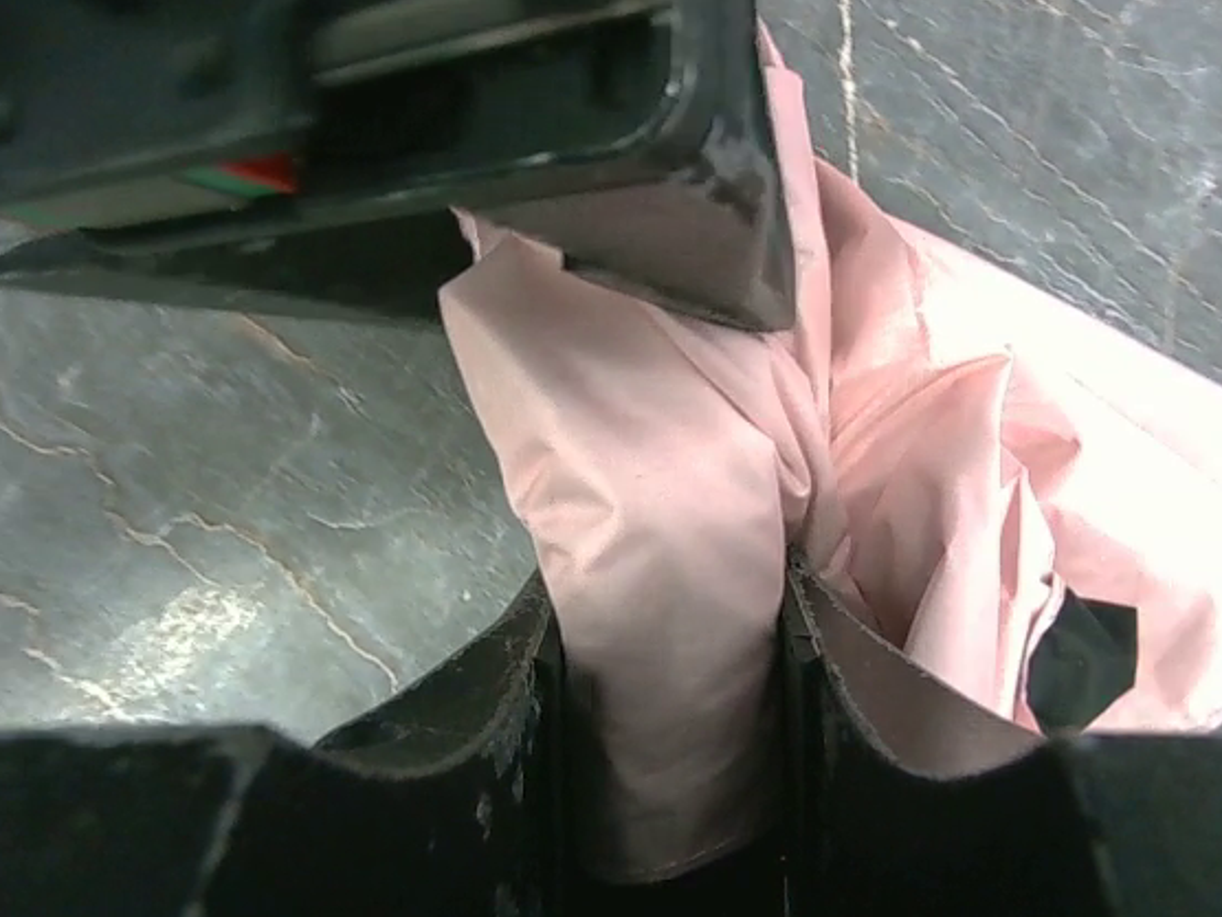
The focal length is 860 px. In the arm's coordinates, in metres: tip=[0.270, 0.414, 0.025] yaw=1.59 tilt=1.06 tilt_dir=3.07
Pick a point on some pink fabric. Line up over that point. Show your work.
Pink fabric: pixel (972, 454)
Going straight down, the gripper lands at: (680, 571)
Error right in the picture ≈ 0.046 m
Error up in the picture ≈ 0.018 m
Picture right, in the arm's axes = (cos(yaw), sin(yaw)) = (cos(1.59), sin(1.59)) = (-0.019, 1.000)
Picture up, in the arm's axes = (-sin(yaw), cos(yaw)) = (-1.000, -0.019)
Move = error right × picture right + error up × picture up = 0.046 × (-0.019, 1.000) + 0.018 × (-1.000, -0.019) = (-0.019, 0.046) m
Target = tip + move = (0.270, 0.414) + (-0.019, 0.046) = (0.251, 0.460) m
Length of the move = √((-0.019)² + 0.046²) = 0.050 m
Lined up before moving (within 0.02 m)? 0.050 ≥ 0.02, so no
